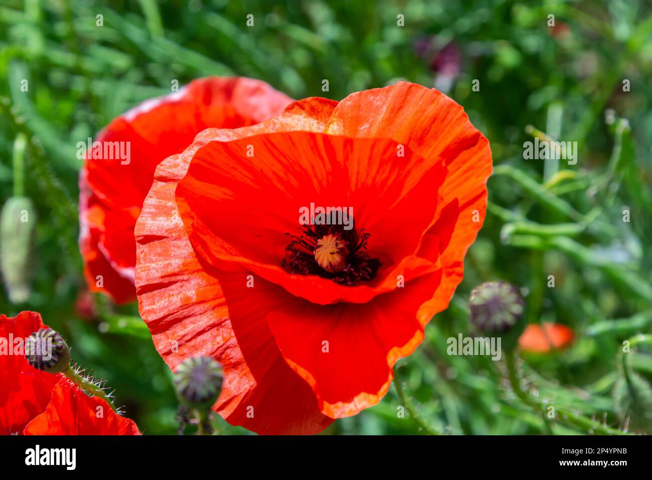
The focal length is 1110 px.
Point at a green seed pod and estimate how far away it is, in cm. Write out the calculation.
Pixel: (498, 312)
Edge pixels: (483, 283), (515, 345)
Span in pixels = sqrt((515 - 483)^2 + (345 - 283)^2) = 70 px
Physical span: about 1.4 cm
Depth = focal length * physical span / span in pixels = 1110 * 1.4 / 70 = 22.2 cm
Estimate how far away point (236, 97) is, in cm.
29.5
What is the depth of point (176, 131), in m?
0.283
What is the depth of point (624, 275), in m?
0.326
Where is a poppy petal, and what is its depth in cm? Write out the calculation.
Pixel: (206, 313)
Edge pixels: (156, 169), (271, 433)
Span in pixels = sqrt((271 - 156)^2 + (433 - 169)^2) = 288 px
Physical span: about 6.1 cm
Depth = focal length * physical span / span in pixels = 1110 * 6.1 / 288 = 23.5 cm
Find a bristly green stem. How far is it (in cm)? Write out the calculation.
Pixel: (560, 410)
Edge pixels: (507, 374), (626, 434)
Span in pixels = sqrt((626 - 507)^2 + (434 - 374)^2) = 133 px
Physical span: about 2.9 cm
Depth = focal length * physical span / span in pixels = 1110 * 2.9 / 133 = 24.2 cm
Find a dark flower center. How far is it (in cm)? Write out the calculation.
Pixel: (330, 254)
Edge pixels: (286, 247), (378, 262)
Span in pixels = sqrt((378 - 286)^2 + (262 - 247)^2) = 93 px
Physical span: about 2.2 cm
Depth = focal length * physical span / span in pixels = 1110 * 2.2 / 93 = 26.3 cm
